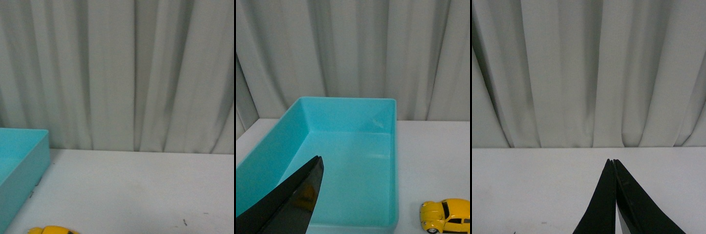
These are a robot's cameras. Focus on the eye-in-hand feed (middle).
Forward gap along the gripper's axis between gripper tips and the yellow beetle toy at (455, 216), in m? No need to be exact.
0.11 meters
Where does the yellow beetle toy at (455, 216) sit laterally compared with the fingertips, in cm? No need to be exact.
right: 10 centimeters
